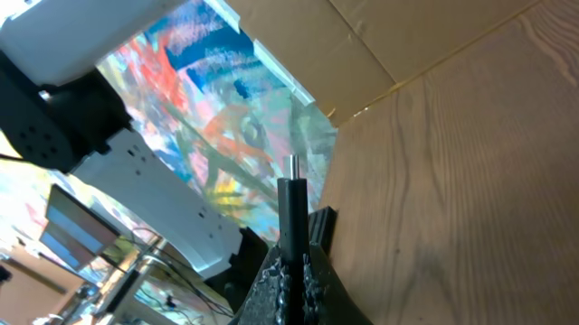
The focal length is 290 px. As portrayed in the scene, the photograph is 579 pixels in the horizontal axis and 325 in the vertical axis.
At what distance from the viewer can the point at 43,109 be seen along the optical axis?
0.248 m

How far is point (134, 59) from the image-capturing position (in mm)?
936

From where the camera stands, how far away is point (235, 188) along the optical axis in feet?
3.983

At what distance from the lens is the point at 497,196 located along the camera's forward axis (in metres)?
0.343

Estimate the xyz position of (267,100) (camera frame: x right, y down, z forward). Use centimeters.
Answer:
(-5.9, -18.5, 90.2)

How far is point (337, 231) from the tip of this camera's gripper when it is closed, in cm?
45.2

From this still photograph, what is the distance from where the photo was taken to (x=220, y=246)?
0.354 m

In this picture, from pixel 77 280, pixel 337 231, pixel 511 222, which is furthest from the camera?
pixel 77 280

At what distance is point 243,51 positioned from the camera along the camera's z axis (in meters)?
0.814

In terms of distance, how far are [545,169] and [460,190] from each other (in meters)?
0.092

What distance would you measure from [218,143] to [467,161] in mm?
833

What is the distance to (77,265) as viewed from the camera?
2015mm

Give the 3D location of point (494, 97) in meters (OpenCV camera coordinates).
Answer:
(0.330, -0.102, 0.463)

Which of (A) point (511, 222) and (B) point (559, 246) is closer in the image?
(B) point (559, 246)

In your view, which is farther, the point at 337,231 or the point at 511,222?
the point at 337,231

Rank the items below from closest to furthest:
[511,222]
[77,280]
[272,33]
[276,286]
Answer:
1. [276,286]
2. [511,222]
3. [272,33]
4. [77,280]

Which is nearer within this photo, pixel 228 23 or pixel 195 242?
pixel 195 242

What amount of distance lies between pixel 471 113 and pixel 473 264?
0.886 feet

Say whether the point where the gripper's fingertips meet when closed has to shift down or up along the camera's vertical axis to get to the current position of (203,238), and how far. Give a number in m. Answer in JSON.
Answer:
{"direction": "down", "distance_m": 0.057}

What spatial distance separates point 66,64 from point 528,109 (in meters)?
0.538

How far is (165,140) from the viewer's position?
114.6cm

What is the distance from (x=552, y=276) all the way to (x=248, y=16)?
748 millimetres

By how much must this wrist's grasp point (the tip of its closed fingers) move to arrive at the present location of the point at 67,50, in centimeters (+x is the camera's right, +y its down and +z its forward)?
(-17.6, -12.4, 13.9)

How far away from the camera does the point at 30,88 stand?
0.799 feet

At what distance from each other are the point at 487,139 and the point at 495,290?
0.728 ft

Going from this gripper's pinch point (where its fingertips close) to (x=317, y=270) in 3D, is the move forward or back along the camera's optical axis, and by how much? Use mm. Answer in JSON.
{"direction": "back", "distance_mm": 20}

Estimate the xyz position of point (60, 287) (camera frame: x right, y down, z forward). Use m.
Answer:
(-1.770, 0.991, 2.271)
